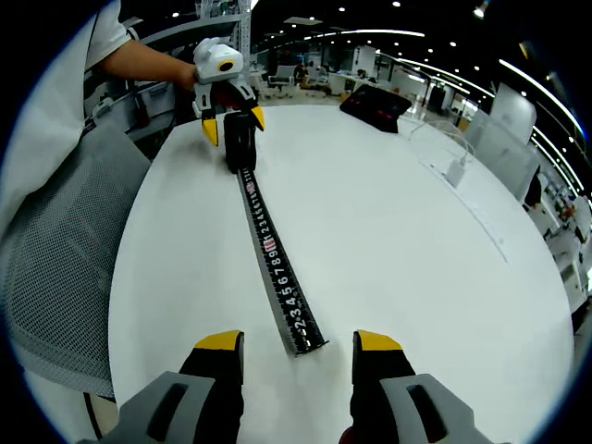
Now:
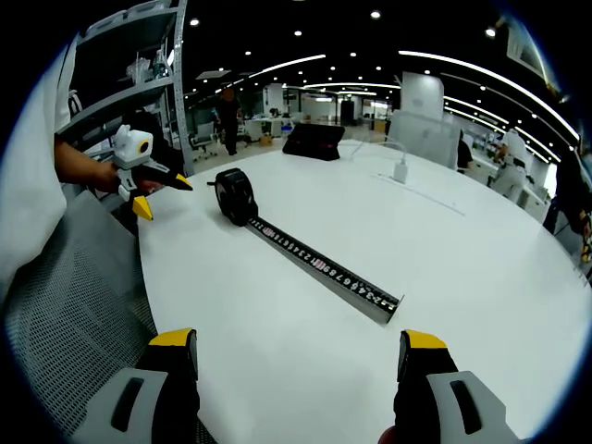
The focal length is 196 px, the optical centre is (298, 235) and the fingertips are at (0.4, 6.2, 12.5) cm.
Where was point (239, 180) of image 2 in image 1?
[244, 124]
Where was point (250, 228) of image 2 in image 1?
[238, 177]
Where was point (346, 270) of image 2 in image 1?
[289, 266]
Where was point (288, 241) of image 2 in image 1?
[259, 205]
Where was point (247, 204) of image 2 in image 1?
[246, 151]
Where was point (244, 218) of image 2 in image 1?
[238, 166]
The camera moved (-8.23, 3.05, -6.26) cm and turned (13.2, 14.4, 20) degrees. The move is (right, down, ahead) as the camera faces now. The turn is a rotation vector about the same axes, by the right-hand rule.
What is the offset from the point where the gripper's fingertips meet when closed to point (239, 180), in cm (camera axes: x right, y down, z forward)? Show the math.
Match in image 1: (244, 124)
Lens distortion: too large to triangulate
Estimated depth ≈ 29.0 cm
Right of the camera ≈ -9.3 cm
Down from the camera ≈ -8.6 cm
From the fingertips = (right, down, depth) − fingertips = (-9.3, -8.6, 29.0) − (0.4, 6.2, 12.5) = (-9.7, -14.8, 16.5) cm
Between the fingers? no
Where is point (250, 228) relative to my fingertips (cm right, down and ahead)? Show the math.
Match in image 1: (238, 177)
Lens distortion: small
With the camera's turn undone = (238, 177) rotated by (-13.2, -14.4, -20) degrees = (171, 254)
Parallax in x = 171 − 250 = -79 px
Pixels from centre = 171 − 298 = -127 px
Depth = (focal length × move right − pixels from centre × move ahead) / parallax = (196 × (-8.23) − (-127) × (-6.26)) / (-79) = (-1613.08 − 795.02) / (-79) = -2408.1 / (-79) = 30.5 cm
Right of the camera ≈ -7.6 cm
Down from the camera ≈ -1.2 cm
From the fingertips = (right, down, depth) − fingertips = (-7.6, -1.2, 30.5) − (0.4, 6.2, 12.5) = (-8.0, -7.4, 18.0) cm
Between the fingers? no
